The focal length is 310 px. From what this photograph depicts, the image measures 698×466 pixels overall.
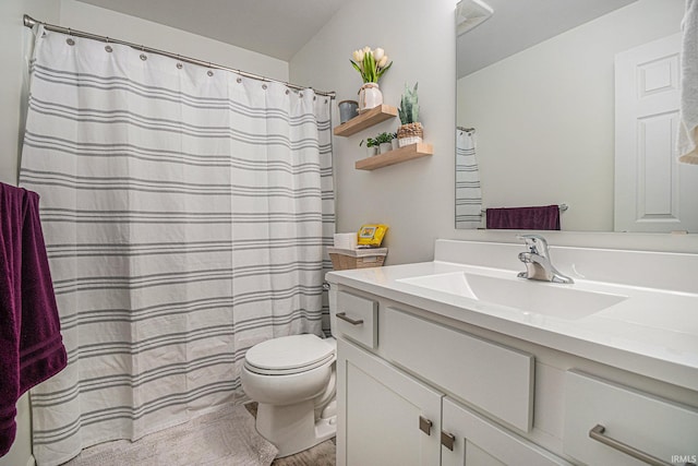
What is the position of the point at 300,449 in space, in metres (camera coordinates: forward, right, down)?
(1.47, -0.23, 1.01)

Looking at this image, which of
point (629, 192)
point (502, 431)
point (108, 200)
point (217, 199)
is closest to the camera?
point (502, 431)

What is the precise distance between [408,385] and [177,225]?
56.9 inches

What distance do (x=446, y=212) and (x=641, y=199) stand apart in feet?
2.15

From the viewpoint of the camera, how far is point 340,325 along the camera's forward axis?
106 cm

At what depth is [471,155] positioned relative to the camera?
1.28 meters

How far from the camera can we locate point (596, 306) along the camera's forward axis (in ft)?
2.63

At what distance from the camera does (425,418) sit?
2.39ft

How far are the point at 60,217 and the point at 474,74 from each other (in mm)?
1877

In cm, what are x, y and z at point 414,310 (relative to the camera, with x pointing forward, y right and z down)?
(79, 17, 19)

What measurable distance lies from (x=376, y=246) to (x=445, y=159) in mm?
571

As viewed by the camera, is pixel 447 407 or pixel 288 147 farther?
pixel 288 147

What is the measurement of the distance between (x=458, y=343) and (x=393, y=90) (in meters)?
1.39

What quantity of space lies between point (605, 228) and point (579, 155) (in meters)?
0.23

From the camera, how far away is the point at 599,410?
459 millimetres

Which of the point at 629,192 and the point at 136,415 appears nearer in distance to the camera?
the point at 629,192

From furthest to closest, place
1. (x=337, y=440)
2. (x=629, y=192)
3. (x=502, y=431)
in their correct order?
(x=337, y=440)
(x=629, y=192)
(x=502, y=431)

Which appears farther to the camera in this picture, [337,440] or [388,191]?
[388,191]

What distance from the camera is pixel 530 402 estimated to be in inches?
21.2

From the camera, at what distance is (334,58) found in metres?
2.15

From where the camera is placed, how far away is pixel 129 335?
155 cm

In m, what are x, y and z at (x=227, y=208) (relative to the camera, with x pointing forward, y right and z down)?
(1.80, -0.70, -0.14)

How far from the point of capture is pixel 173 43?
7.53 feet
